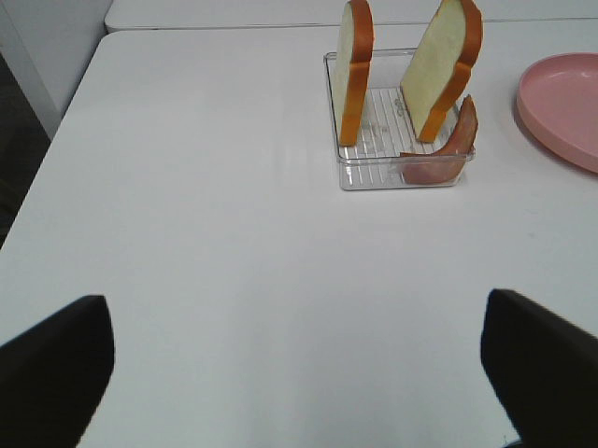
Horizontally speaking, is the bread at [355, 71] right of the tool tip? yes
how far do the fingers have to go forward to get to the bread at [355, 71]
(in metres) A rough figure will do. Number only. 0.37
